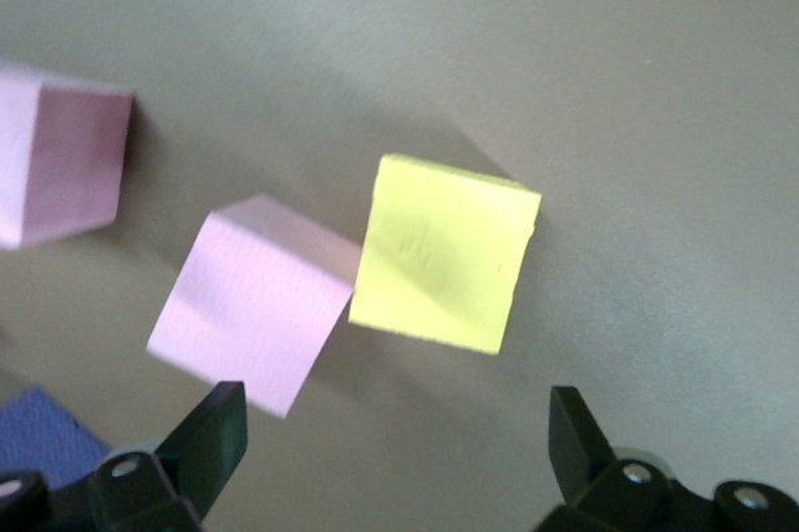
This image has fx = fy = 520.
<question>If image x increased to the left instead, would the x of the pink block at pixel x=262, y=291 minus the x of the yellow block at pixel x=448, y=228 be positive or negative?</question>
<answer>Positive.</answer>
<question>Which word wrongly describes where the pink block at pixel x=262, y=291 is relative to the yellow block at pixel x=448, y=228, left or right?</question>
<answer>Right.</answer>
